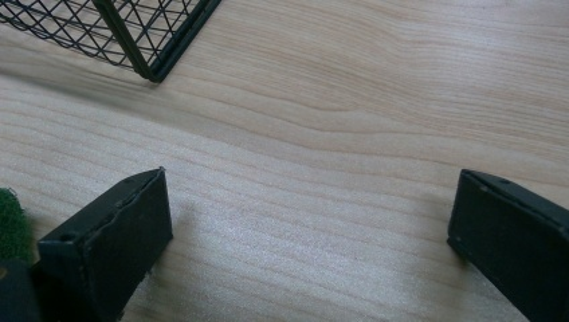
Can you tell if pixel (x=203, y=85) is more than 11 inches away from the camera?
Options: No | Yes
No
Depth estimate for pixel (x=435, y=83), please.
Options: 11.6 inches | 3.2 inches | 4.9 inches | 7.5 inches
4.9 inches
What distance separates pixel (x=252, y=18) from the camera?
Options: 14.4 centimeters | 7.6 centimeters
14.4 centimeters
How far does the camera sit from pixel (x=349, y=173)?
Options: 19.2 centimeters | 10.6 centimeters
10.6 centimeters
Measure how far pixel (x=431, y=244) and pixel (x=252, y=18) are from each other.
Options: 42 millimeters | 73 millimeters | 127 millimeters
127 millimeters
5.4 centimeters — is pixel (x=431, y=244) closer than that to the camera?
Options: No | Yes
No
